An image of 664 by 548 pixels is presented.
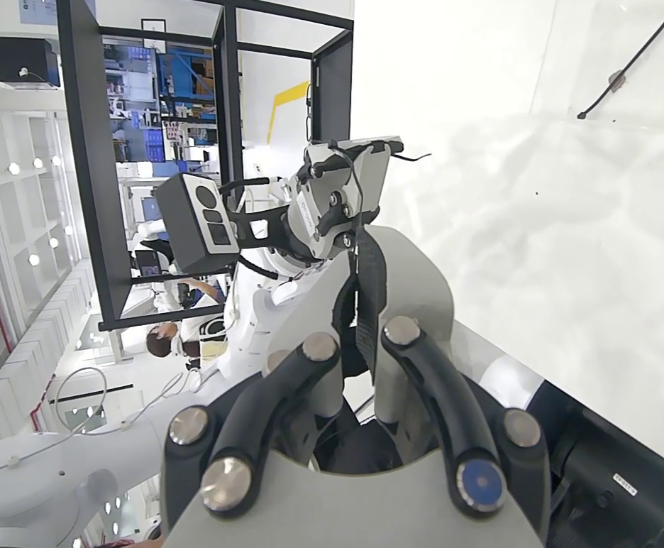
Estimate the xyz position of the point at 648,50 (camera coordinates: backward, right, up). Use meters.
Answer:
(-0.171, 0.205, 0.142)

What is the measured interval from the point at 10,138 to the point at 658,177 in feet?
18.38

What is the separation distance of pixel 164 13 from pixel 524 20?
215.85 inches

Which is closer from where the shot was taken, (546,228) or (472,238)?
(546,228)

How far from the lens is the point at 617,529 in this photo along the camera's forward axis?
0.49 meters

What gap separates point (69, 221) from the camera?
190.17 inches

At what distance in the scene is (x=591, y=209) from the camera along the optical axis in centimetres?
23.0

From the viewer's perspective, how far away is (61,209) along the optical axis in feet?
15.49

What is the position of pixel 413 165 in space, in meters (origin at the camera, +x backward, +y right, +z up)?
(-0.429, 0.105, 0.138)

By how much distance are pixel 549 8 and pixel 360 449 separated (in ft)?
3.27

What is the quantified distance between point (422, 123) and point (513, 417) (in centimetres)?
39.8

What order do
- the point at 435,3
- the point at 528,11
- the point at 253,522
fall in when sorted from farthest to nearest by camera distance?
the point at 435,3 > the point at 528,11 > the point at 253,522

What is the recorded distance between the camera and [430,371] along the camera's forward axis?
0.07 metres

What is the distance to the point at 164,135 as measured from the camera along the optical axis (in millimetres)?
4459

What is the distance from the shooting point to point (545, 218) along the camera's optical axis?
26.8 cm

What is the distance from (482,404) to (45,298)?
18.919 ft

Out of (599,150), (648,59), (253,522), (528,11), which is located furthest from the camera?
(528,11)

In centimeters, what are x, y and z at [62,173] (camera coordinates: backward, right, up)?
(-453.3, -354.9, 129.0)

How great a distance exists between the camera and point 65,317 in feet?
14.74

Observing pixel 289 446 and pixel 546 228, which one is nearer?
pixel 289 446

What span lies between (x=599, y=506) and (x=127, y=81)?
552.9cm

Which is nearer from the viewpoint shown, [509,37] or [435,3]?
[509,37]

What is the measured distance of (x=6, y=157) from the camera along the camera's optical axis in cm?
383.3
